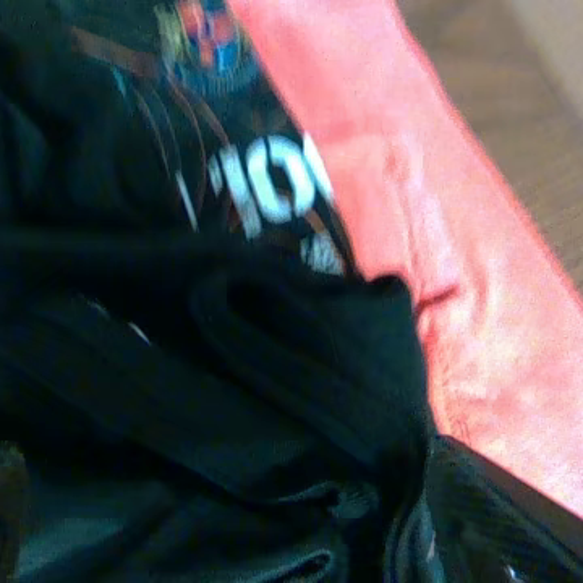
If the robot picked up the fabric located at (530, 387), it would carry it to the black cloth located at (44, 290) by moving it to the left in the frame.
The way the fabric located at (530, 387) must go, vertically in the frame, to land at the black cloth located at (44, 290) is up.
